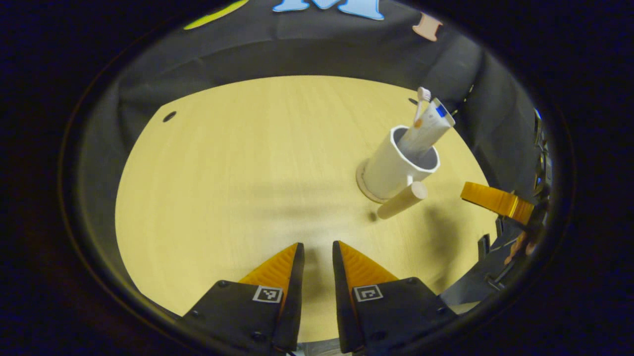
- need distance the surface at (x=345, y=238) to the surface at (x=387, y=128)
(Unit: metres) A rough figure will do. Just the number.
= 0.37
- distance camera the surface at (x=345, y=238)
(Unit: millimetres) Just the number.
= 250
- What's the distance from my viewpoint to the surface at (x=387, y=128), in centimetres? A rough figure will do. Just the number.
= 41
